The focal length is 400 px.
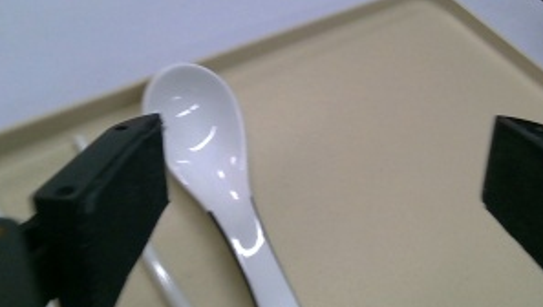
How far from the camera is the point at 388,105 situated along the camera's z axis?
0.243 meters

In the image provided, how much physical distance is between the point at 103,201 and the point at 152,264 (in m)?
0.087

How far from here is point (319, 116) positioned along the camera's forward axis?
0.723 ft

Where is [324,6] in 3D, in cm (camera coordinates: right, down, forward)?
(4.0, -11.1, 29.2)

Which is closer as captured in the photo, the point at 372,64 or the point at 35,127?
the point at 35,127

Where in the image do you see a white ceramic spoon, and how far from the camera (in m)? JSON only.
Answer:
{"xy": [211, 150], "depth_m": 0.172}

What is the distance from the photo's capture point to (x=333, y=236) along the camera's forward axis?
18.1 centimetres

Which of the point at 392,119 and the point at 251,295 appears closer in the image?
the point at 251,295

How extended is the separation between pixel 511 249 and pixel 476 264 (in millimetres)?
28

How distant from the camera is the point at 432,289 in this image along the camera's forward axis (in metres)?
0.180

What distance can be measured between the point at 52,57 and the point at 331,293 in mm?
171

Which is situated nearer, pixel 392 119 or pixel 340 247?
pixel 340 247

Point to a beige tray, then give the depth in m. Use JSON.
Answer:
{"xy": [392, 130], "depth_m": 0.232}

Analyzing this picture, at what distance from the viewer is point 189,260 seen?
15.6 cm

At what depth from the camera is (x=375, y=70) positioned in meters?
0.260

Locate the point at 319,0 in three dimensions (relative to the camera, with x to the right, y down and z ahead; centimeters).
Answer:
(3.6, -11.6, 29.4)

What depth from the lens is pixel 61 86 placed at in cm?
18.6

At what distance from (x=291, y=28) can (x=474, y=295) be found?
0.575 ft

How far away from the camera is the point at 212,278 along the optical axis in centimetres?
15.5
